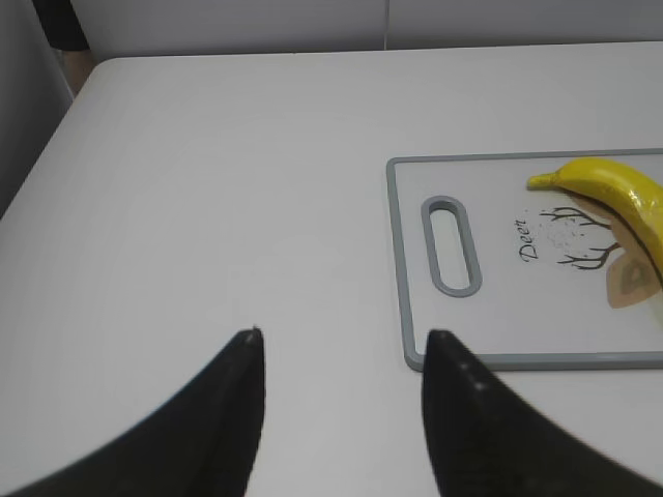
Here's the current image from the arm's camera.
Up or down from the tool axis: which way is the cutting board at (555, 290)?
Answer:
Down
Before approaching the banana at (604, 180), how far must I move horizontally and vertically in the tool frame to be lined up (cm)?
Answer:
22.8 centimetres to the right, 3.9 centimetres down
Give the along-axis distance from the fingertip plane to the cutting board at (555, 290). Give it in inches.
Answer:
10.3 inches
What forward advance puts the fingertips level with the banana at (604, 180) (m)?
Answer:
0.329 metres
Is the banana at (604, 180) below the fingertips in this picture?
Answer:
Nope
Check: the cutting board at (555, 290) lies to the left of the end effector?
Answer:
Nope
